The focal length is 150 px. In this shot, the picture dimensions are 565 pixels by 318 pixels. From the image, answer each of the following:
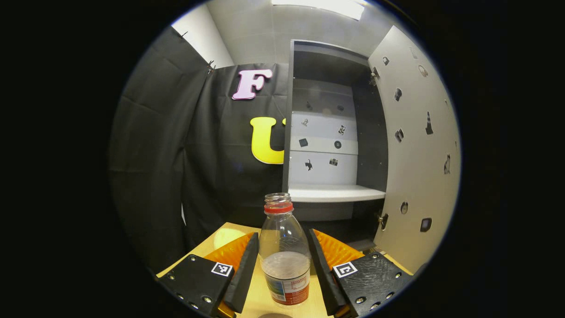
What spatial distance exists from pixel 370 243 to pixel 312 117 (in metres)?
0.675

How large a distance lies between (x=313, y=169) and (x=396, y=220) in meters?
0.450

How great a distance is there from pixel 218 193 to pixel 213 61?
5.263ft

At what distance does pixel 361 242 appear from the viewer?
384 millimetres

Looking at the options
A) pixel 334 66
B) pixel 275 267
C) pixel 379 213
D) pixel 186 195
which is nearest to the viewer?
pixel 275 267

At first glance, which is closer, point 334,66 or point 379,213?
point 379,213

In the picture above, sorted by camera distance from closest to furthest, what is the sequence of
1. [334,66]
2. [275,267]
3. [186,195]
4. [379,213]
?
[275,267] → [379,213] → [334,66] → [186,195]

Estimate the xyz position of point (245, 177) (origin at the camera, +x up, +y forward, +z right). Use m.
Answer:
(-0.123, 0.862, -0.220)

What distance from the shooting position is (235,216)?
85.7 cm

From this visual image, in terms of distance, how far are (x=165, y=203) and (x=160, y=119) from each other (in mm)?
631

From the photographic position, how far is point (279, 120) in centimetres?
91.5

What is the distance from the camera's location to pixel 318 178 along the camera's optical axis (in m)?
0.674

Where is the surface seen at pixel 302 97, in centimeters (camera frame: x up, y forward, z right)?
(36.6, 70.5, 10.6)

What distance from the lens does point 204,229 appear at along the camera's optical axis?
880 mm

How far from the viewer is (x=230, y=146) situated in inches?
35.03

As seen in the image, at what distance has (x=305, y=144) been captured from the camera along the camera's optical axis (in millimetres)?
685

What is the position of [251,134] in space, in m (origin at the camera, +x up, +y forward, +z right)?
(0.175, 0.899, -0.192)

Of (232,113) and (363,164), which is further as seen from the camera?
(232,113)

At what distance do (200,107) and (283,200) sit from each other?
1183 mm

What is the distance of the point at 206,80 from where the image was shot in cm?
107.8

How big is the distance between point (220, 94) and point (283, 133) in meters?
0.654

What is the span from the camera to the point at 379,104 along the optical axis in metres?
0.448

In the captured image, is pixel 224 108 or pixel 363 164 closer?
pixel 363 164
